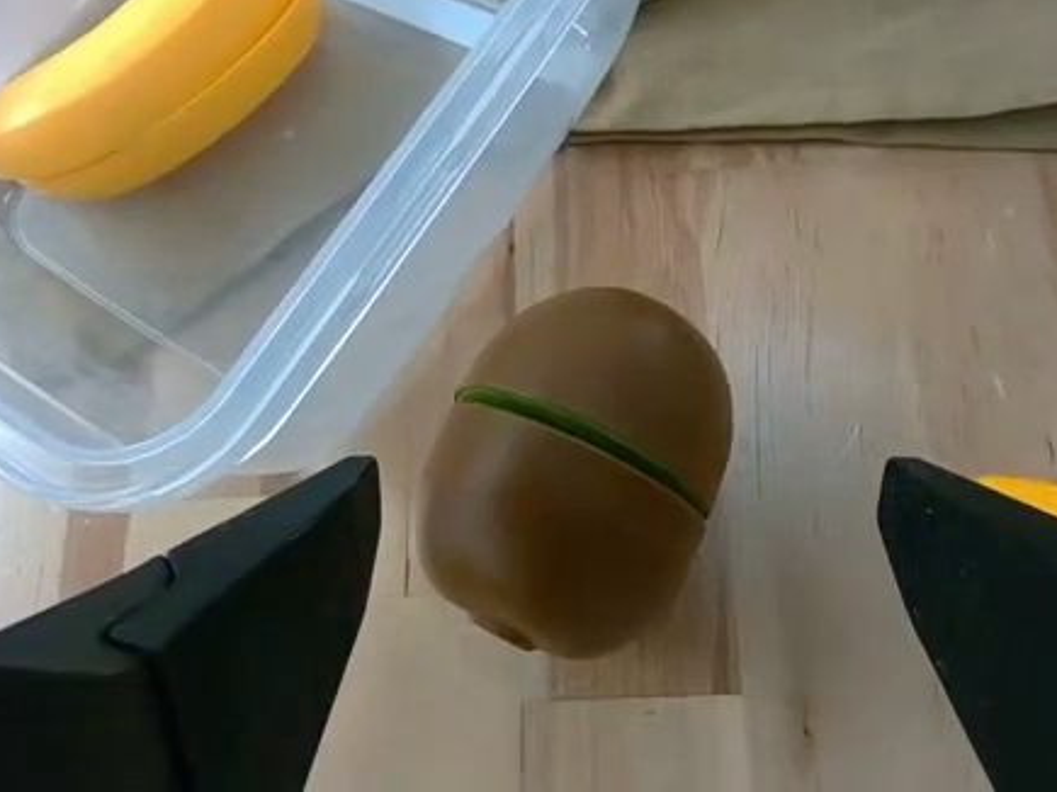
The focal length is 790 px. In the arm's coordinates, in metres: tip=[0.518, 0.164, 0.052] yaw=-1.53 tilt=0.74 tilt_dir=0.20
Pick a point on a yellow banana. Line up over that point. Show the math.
Yellow banana: at (125, 103)
Going straight down, the gripper lands at: (655, 523)
Error right in the image ≈ -0.119 m
Error up in the image ≈ 0.100 m
Image right, in the arm's axes = (cos(yaw), sin(yaw)) = (cos(-1.53), sin(-1.53)) = (0.041, -0.999)
Image up, in the arm's axes = (-sin(yaw), cos(yaw)) = (0.999, 0.041)
Move = error right * image right + error up * image up = -0.119 * (0.041, -0.999) + 0.100 * (0.999, 0.041) = (0.095, 0.123) m
New position = tip + move = (0.518, 0.164) + (0.095, 0.123) = (0.613, 0.287) m
Length of the move = sqrt(0.095^2 + 0.123^2) = 0.155 m
Already lined up (within 0.02 m)? 0.155 >= 0.02, so no
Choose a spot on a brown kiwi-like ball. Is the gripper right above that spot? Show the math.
Brown kiwi-like ball: at (584, 440)
Going straight down, the gripper lands at: (655, 523)
Error right in the image ≈ -0.011 m
Error up in the image ≈ 0.012 m
Image right, in the arm's axes = (cos(yaw), sin(yaw)) = (cos(-1.53), sin(-1.53)) = (0.041, -0.999)
Image up, in the arm's axes = (-sin(yaw), cos(yaw)) = (0.999, 0.041)
Move = error right * image right + error up * image up = -0.011 * (0.041, -0.999) + 0.012 * (0.999, 0.041) = (0.012, 0.011) m
New position = tip + move = (0.518, 0.164) + (0.012, 0.011) = (0.530, 0.175) m
Length of the move = sqrt(0.012^2 + 0.011^2) = 0.016 m
Lined up (within 0.02 m)? 0.016 < 0.02, so yes
